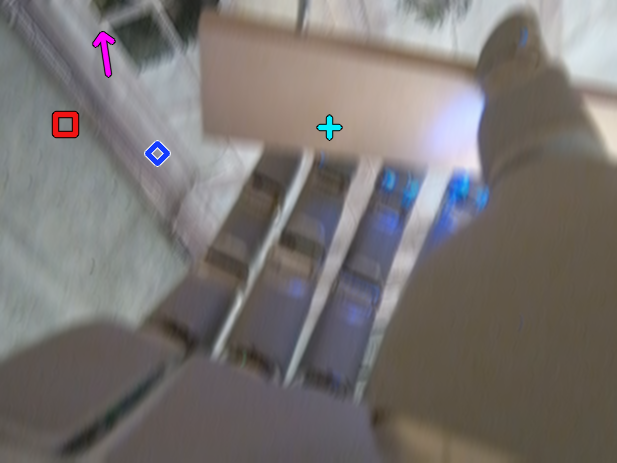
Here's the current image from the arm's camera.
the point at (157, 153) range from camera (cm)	75.9
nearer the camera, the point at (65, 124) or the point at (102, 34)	point at (102, 34)
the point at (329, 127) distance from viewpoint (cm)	12.9
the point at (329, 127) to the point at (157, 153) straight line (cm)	68.2
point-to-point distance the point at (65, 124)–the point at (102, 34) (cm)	18.6
